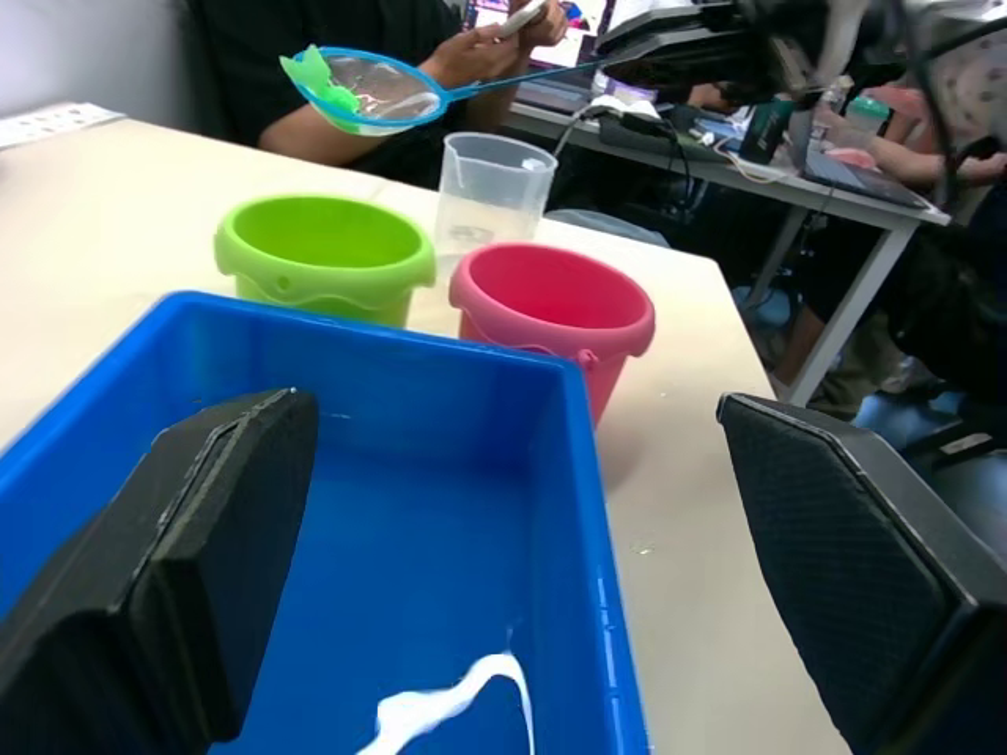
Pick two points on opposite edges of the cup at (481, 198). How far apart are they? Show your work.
Real size ≈ 9.2 cm
Opposite edges: (440, 193), (545, 206)
Size in the image = √((545 - 440)² + (206 - 193)²) = 106 px
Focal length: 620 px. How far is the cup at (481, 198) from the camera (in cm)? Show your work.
Depth = focal length · real size / size in the image = 620 · 9.2 / 106 = 53.8 cm
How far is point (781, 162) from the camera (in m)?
1.211
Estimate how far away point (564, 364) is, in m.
0.307
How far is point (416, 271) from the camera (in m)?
0.342
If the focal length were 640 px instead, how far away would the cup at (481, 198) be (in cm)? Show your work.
Depth = focal length · real size / size in the image = 640 · 9.2 / 106 = 55.5 cm
